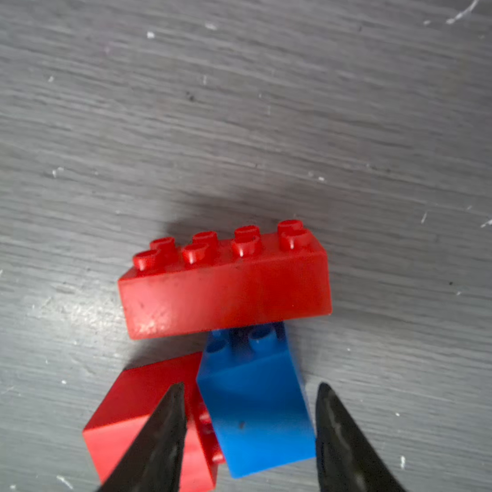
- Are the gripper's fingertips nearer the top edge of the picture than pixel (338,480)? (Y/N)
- Y
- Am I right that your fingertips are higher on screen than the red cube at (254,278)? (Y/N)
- N
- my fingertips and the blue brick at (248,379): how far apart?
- 7 mm
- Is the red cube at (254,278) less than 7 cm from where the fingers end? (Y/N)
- Y
